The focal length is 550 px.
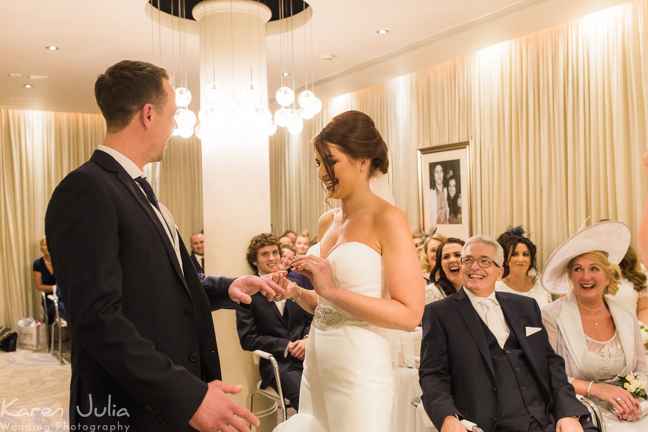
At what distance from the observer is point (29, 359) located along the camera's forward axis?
8016mm

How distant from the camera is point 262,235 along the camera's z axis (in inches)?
186

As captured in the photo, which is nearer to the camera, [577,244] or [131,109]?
[131,109]

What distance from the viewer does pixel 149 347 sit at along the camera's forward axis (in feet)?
4.58

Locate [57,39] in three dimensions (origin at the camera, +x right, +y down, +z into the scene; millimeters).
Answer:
(-2902, -1915, 5934)

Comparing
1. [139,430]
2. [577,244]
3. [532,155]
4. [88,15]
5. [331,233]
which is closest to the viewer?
[139,430]

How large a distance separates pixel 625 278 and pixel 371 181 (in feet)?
12.6

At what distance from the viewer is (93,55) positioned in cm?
653

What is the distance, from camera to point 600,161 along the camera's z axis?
18.9 feet

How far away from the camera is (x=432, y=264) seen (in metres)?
5.67

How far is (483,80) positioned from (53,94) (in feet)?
21.5

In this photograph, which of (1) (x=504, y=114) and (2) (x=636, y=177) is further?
(1) (x=504, y=114)

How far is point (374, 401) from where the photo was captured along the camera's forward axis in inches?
90.0

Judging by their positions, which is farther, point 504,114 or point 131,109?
point 504,114

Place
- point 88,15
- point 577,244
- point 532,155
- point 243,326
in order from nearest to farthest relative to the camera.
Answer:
point 577,244 < point 243,326 < point 88,15 < point 532,155

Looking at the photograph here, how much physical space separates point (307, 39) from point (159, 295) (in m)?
5.13

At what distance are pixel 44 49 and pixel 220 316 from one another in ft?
12.9

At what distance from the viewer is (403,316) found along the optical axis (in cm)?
219

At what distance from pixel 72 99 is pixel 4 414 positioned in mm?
5554

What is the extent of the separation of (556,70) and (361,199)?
4710 mm

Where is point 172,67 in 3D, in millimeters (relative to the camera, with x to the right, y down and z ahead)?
(-1927, -1886, 6930)

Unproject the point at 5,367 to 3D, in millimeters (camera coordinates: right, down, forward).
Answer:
(-4353, 2070, 7461)

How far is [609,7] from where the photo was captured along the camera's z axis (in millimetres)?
5605
